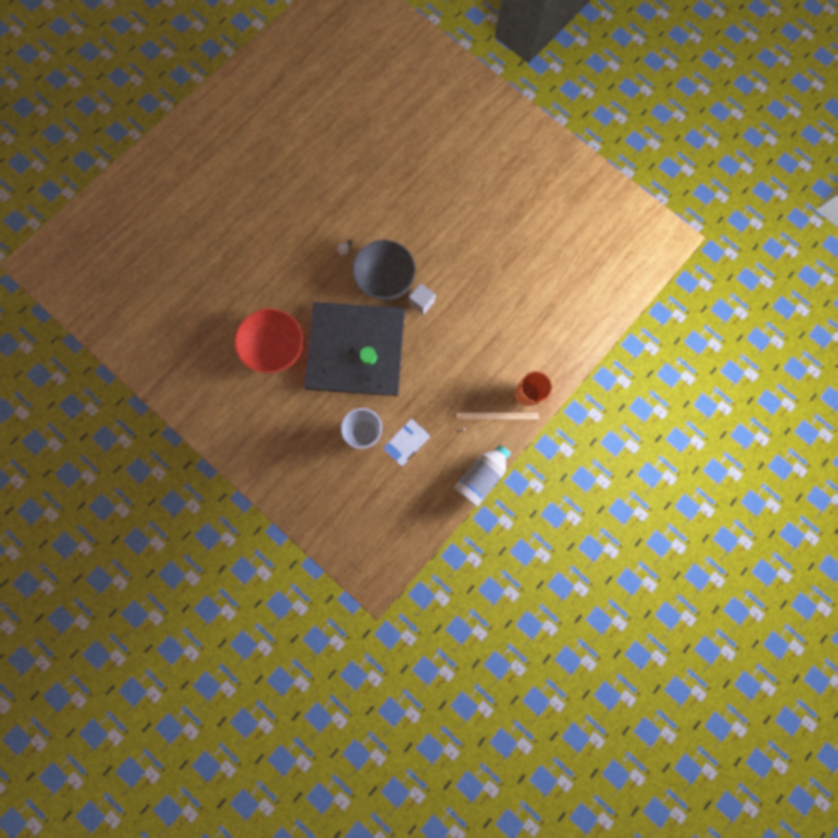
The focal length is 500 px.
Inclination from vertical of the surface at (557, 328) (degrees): 90
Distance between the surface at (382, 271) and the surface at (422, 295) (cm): 11.8
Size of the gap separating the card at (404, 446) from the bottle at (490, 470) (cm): 10.8
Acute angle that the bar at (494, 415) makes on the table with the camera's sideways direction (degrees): 0
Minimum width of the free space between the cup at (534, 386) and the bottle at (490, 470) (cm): 10.0
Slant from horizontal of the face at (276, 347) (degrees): 0
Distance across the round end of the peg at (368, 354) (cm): 3.2
